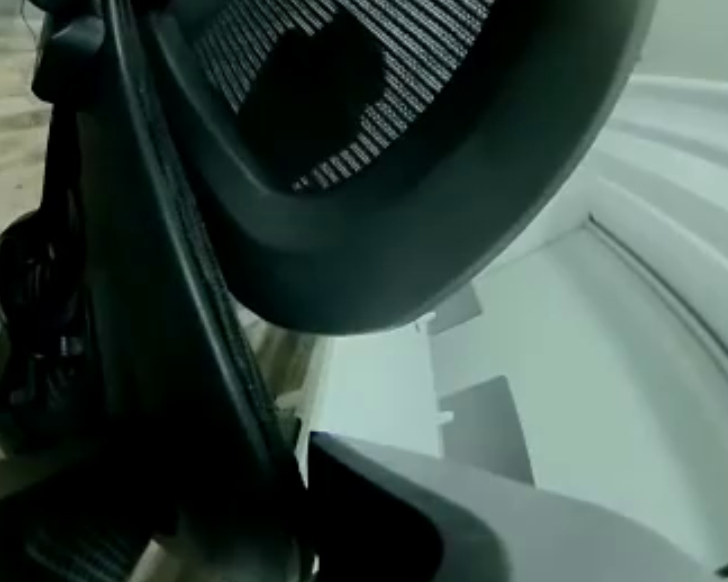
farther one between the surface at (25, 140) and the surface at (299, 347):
surface at (299, 347)
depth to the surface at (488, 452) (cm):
96
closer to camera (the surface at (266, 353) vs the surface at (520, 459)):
surface at (520, 459)
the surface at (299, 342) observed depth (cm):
204
